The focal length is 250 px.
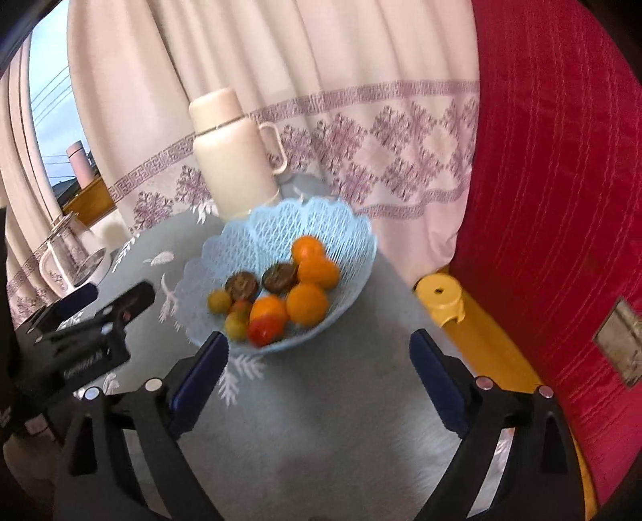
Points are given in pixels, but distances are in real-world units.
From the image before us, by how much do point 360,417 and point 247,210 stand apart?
1.175ft

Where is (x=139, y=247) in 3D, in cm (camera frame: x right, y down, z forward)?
(-43.5, -4.2, 48.5)

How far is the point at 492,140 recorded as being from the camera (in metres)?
0.66

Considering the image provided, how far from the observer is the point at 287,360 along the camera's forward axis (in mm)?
204

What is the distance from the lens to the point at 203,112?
30.5 cm

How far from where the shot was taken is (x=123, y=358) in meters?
0.09

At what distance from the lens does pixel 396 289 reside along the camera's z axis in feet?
0.77

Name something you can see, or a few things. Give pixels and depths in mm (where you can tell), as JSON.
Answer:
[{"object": "glass pitcher", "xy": [70, 257]}, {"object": "light blue lattice basket", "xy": [277, 225], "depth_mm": 320}, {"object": "cream thermos jug", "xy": [233, 156], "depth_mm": 348}, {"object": "yellow stool", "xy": [441, 301], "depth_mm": 889}]

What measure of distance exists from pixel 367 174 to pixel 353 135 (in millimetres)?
135

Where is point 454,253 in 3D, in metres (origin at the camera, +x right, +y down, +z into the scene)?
(0.629, -0.050, 1.026)

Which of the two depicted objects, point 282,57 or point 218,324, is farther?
point 282,57

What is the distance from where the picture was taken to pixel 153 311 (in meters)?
0.30

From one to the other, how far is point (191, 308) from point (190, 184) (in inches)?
19.21

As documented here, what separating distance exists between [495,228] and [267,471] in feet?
3.26

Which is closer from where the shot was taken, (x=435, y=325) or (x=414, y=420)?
(x=414, y=420)

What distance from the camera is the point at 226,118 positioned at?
31.9cm

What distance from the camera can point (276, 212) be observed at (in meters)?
0.32

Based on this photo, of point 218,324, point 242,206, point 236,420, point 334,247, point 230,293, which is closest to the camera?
point 236,420
